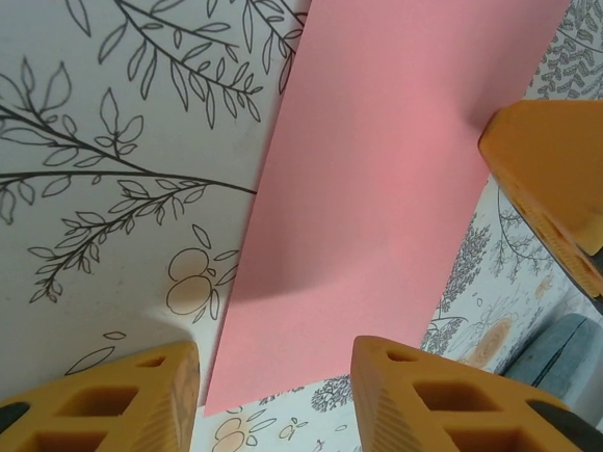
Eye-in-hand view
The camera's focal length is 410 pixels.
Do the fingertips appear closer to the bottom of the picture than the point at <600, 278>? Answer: yes
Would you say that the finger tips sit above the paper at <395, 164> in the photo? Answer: no
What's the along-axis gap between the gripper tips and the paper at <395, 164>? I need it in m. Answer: 0.033 meters
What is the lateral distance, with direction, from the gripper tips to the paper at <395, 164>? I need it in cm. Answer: 3.2 centimeters to the right
